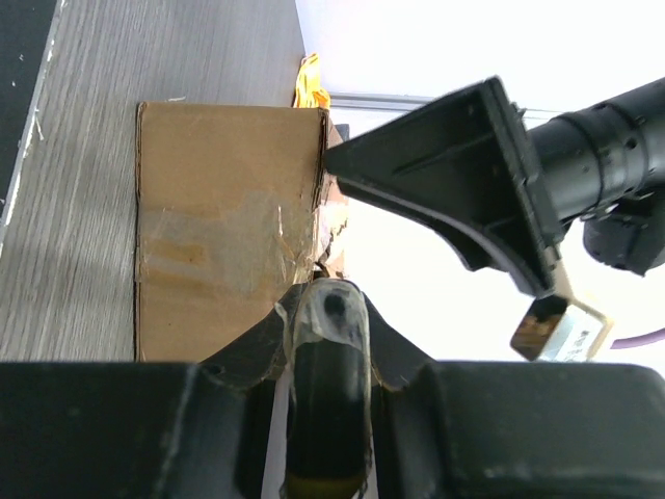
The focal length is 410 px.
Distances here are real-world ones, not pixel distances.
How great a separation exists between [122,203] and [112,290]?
0.047 metres

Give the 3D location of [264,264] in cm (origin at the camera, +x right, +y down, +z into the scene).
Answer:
(-3.8, 0.8, 22.0)

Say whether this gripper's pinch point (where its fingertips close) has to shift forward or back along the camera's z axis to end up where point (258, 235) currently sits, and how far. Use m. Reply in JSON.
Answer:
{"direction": "forward", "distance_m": 0.069}

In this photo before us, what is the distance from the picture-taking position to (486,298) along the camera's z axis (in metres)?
0.848

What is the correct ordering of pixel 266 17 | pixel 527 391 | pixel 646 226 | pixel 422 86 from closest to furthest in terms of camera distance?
1. pixel 527 391
2. pixel 646 226
3. pixel 266 17
4. pixel 422 86

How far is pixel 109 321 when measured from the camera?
0.703 ft

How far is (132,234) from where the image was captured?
228 millimetres

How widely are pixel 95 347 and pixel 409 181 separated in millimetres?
177

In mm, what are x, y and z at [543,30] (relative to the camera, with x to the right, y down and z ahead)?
(359, -374, 688)

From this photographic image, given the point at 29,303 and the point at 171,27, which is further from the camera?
the point at 171,27

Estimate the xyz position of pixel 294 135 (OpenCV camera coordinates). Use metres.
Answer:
(-0.020, -0.059, 0.210)

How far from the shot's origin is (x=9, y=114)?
145 mm

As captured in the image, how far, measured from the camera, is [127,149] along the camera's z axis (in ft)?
0.714

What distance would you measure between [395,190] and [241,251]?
88mm

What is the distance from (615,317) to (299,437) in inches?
8.40

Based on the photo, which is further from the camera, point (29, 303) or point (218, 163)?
point (218, 163)

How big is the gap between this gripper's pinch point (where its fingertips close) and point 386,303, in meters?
0.725

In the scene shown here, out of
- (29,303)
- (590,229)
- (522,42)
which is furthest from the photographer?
(522,42)

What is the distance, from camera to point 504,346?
32.55 inches

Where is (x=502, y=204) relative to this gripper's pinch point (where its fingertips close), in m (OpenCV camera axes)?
(0.080, -0.039, 0.038)

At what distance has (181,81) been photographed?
271mm

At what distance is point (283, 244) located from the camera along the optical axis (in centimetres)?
21.7

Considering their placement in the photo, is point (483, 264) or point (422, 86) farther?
point (422, 86)

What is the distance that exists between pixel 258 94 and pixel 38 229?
32.6 cm

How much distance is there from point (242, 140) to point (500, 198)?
0.437ft

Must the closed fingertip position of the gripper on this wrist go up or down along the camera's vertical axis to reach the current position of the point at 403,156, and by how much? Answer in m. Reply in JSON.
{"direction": "up", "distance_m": 0.062}

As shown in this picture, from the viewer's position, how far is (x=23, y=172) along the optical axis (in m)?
0.153
